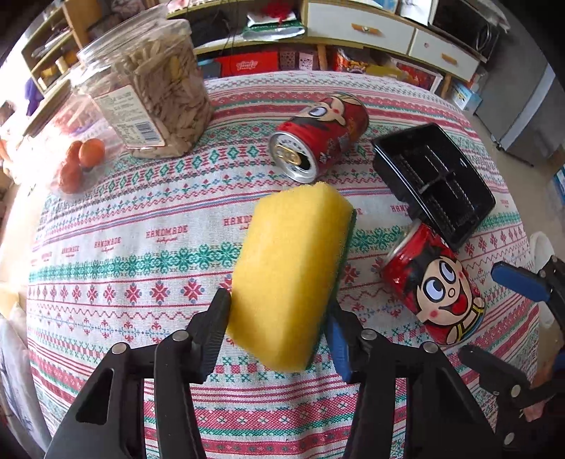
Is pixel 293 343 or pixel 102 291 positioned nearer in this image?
pixel 293 343

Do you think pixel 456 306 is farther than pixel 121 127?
No

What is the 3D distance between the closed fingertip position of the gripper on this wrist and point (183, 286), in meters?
0.063

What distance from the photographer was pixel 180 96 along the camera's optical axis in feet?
0.485

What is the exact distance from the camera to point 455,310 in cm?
8.1

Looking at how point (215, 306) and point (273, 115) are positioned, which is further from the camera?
point (273, 115)

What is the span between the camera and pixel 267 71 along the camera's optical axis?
75.2 centimetres

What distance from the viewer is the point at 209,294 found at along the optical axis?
133 mm

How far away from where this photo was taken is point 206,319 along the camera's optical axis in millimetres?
83

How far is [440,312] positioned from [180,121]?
0.781ft

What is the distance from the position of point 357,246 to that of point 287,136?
8.9 centimetres

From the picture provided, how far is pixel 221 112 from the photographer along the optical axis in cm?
19.7

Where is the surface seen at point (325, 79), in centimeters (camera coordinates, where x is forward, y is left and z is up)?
(22.4, -6.5, 20.9)

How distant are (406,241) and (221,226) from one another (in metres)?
0.119

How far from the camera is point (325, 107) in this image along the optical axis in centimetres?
13.4

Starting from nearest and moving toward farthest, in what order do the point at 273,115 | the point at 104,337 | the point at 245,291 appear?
the point at 245,291 → the point at 104,337 → the point at 273,115

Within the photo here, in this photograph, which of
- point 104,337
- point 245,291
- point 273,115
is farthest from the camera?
point 273,115

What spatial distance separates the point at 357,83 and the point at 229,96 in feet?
0.561

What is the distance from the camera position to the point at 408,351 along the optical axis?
61 mm

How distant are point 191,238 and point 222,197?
0.038 metres

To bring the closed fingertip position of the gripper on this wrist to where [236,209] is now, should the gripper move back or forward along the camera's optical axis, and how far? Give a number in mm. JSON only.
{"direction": "forward", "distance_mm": 24}

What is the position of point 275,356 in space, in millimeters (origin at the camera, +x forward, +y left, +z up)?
(78, 0, -48)

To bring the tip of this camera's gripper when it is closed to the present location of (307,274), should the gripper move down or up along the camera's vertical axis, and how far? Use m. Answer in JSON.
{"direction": "up", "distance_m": 0.021}

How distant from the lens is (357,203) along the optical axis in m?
0.159

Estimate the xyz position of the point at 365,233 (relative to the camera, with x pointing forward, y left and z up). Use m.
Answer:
(0.150, -0.066, 0.004)

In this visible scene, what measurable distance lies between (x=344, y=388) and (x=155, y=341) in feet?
0.429

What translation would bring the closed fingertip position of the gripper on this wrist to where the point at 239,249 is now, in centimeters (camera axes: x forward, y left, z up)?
(1.3, 2.4, 2.7)
